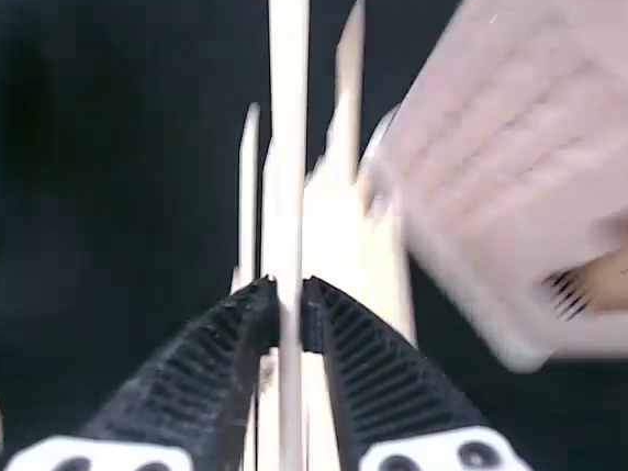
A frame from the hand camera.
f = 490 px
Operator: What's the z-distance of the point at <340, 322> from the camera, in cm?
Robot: Around 11.7cm.
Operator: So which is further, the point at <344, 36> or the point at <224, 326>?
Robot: The point at <344, 36>.
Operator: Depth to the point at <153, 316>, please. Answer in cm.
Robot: Around 24.9cm.
